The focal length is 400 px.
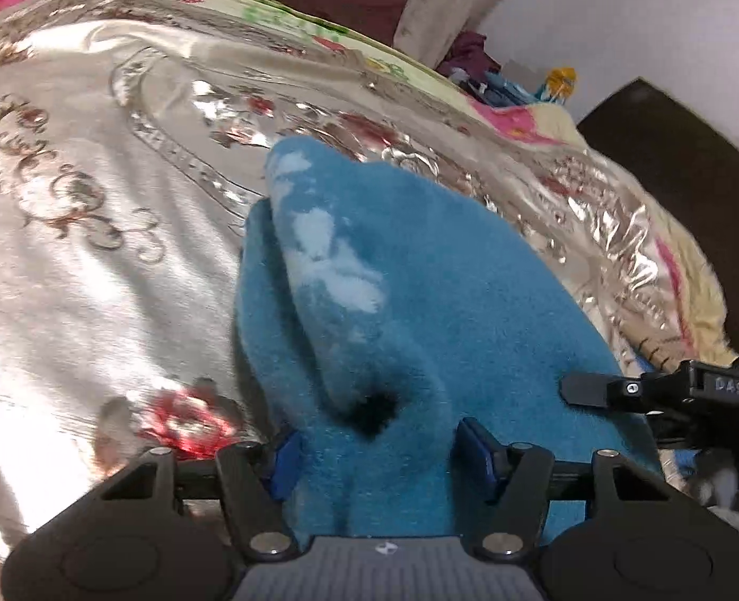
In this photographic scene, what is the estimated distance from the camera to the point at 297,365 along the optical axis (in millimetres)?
142

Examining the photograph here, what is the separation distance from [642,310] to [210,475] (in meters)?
0.794

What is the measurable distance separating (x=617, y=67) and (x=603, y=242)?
4.108 ft

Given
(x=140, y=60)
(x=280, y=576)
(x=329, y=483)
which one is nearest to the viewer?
(x=280, y=576)

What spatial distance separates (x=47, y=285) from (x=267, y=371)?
0.380 feet

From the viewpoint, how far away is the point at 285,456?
4.18 inches

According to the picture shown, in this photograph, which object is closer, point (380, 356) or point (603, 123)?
point (380, 356)

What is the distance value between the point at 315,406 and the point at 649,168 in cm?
140.2

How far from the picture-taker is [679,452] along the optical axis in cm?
35.2

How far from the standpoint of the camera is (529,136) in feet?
3.422

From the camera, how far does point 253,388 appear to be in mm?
171

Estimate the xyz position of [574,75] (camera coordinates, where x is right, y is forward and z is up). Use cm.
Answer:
(97.3, 151.6, 112.4)

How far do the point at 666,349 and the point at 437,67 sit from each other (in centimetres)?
183.1

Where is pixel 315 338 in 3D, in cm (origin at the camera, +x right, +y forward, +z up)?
(-1.9, 13.6, -1.3)

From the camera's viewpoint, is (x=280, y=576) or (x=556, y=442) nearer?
(x=280, y=576)

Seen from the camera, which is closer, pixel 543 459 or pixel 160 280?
pixel 543 459

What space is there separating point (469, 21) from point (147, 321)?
2.249 meters

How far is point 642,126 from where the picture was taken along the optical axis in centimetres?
111.2

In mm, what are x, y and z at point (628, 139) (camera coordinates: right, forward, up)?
(939, 1145, 620)

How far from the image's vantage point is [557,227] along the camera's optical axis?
0.654 m

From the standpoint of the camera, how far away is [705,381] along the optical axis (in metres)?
0.137

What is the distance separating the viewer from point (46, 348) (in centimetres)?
12.1

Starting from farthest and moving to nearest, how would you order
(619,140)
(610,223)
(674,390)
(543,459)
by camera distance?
1. (619,140)
2. (610,223)
3. (674,390)
4. (543,459)
